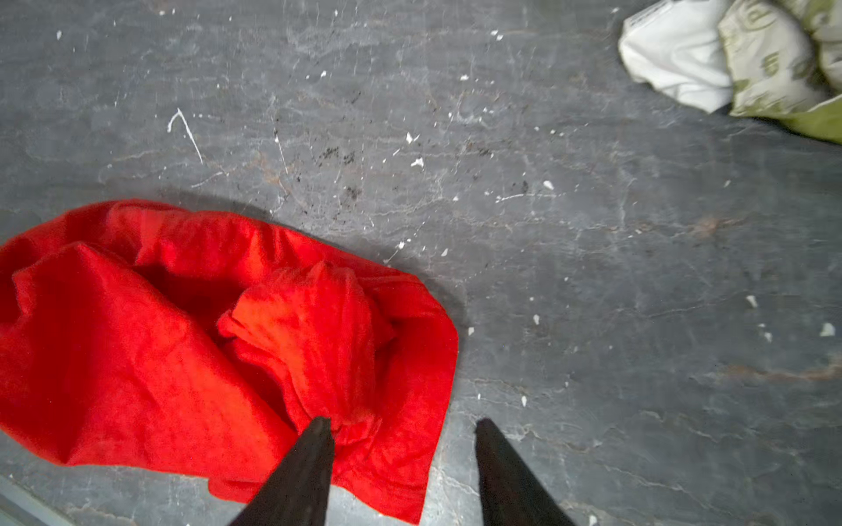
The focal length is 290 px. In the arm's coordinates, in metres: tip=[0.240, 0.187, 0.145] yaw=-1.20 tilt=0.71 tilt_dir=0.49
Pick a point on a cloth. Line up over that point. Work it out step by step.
Cloth: at (191, 331)
Going straight down, the gripper lands at: (418, 379)
Error right in the image ≈ -0.135 m
Error up in the image ≈ 0.032 m
Image right, in the arm's axes = (cos(yaw), sin(yaw)) = (cos(-1.20), sin(-1.20)) = (0.362, -0.932)
Image up, in the arm's axes = (-sin(yaw), cos(yaw)) = (0.932, 0.362)
Move = error right · image right + error up · image up = -0.135 · (0.362, -0.932) + 0.032 · (0.932, 0.362) = (-0.019, 0.137) m
Target = tip + move = (0.240, 0.187) + (-0.019, 0.137) = (0.221, 0.324) m
Distance to move = √((-0.019)² + 0.137²) = 0.138 m
Lined up to begin with (within 0.02 m)? 0.138 ≥ 0.02, so no
